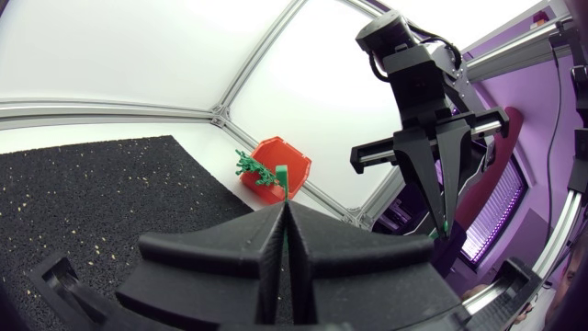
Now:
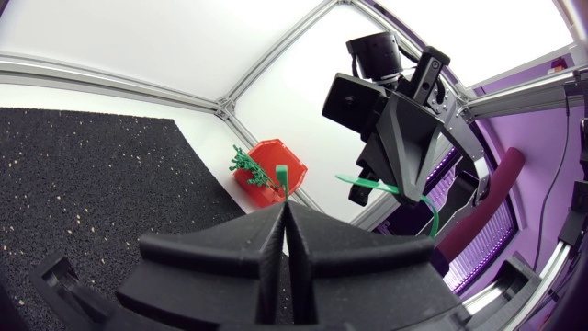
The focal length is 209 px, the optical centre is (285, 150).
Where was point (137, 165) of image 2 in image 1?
[145, 186]
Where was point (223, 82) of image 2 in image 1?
[214, 90]
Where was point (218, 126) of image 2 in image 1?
[216, 134]
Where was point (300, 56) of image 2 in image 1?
[285, 51]
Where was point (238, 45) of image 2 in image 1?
[222, 51]
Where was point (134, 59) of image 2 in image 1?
[123, 83]
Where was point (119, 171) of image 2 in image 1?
[129, 195]
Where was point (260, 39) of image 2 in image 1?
[243, 41]
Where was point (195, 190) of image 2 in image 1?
[206, 201]
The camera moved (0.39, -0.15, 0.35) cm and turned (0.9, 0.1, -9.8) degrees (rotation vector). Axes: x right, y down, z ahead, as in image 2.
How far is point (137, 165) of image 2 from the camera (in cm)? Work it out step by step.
Same point in image 1: (145, 186)
Lens distortion: too large to triangulate
Depth by eye ≈ 27.4 cm
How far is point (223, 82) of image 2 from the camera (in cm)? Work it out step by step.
Same point in image 1: (214, 90)
Lens distortion: small
Corrected for the turn = (214, 90) rotated by (-0.9, -0.1, 9.8) degrees = (225, 82)
Disparity in x = 225 − 223 = 2 px, too small to triangulate
Depth by eye ≈ 73.8 cm
